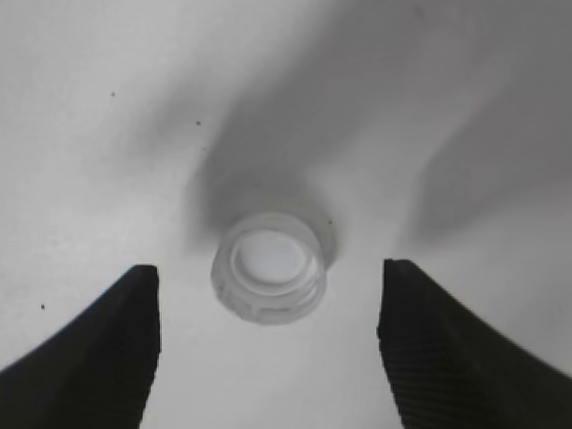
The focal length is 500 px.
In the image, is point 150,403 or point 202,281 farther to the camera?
point 150,403

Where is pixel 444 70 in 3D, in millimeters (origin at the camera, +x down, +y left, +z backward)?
(-32, -35, -110)

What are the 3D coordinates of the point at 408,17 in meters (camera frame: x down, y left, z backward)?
(-0.041, -0.026, -0.105)

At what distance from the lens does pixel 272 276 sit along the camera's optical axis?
0.138m

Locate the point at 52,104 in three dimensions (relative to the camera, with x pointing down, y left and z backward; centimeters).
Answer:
(-2.6, 5.6, -11.9)

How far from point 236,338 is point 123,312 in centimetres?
6.0

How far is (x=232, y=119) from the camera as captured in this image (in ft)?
0.387

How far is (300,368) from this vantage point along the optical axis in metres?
0.152

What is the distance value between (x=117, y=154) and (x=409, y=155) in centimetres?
7.1

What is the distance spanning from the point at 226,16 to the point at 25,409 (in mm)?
82

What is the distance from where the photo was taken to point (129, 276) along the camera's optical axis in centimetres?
10.8

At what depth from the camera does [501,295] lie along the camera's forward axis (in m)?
0.135

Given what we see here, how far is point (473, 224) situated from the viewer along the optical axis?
4.99 inches

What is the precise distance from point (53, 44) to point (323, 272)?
0.282ft

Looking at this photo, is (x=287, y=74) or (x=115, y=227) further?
(x=115, y=227)

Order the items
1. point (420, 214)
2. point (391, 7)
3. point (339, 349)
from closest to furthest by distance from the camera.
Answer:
point (391, 7)
point (420, 214)
point (339, 349)

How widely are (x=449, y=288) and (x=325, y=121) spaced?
0.057 meters

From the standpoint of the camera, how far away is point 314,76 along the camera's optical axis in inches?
4.42

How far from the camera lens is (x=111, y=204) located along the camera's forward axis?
13.1cm

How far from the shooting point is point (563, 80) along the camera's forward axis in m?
0.109

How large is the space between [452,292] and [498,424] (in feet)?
0.237

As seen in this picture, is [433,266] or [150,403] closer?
[433,266]

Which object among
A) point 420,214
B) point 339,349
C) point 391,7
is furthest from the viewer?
point 339,349
